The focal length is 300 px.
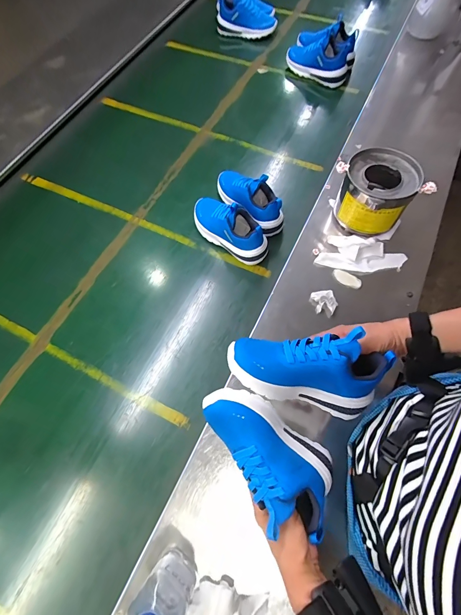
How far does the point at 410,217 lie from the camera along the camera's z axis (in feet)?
2.311

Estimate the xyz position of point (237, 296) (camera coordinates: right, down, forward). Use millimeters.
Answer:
(15, -23, 640)

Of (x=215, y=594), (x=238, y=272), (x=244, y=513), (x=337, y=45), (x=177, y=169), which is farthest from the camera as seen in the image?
(x=337, y=45)

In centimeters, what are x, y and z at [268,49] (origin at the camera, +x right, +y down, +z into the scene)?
(12.7, -86.9, 102.2)

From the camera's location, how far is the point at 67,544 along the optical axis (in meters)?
0.468

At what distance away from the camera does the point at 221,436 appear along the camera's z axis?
15.03 inches

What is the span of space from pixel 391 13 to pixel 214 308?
1244 mm

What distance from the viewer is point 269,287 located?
2.151 ft

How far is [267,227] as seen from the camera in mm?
668

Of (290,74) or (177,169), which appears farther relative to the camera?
(290,74)

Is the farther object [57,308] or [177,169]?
[177,169]

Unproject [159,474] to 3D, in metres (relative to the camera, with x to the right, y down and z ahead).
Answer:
(-0.118, 0.279, 0.506)

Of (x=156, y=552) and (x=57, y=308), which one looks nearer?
(x=156, y=552)

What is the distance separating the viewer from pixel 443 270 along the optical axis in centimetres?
141.9

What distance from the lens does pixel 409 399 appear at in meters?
0.391

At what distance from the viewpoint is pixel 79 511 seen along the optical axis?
491 millimetres

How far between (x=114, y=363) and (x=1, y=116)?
803 millimetres

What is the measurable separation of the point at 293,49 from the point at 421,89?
1.758 feet

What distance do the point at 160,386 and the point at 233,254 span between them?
313mm

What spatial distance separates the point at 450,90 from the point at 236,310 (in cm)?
121.2

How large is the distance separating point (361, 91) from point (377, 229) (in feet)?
1.833

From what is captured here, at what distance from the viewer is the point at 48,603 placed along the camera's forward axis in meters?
0.438

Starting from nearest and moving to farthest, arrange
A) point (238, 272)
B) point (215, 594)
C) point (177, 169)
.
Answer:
1. point (215, 594)
2. point (238, 272)
3. point (177, 169)
